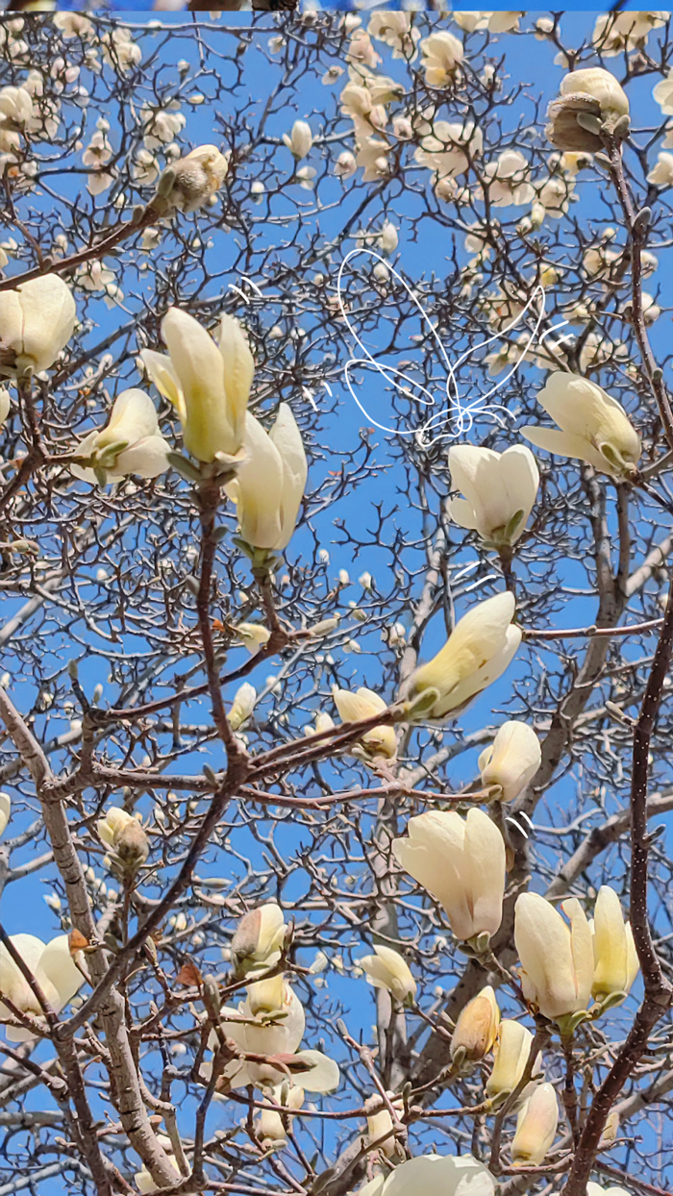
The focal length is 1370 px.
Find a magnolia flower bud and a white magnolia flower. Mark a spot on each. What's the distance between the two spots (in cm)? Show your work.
Magnolia flower bud: pixel (205, 383), depth ≈ 66.8 cm
White magnolia flower: pixel (270, 481), depth ≈ 71.4 cm
Gap across the image ≈ 5.3 cm
Depth gap = 71.4 - 66.8 = 4.6 cm
Straight-line distance = √(gap across the image² + depth gap²) = √(5.3² + 4.6²) = 7.0 cm
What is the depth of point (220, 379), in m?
0.673
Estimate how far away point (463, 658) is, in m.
0.741
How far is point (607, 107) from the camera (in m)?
1.047
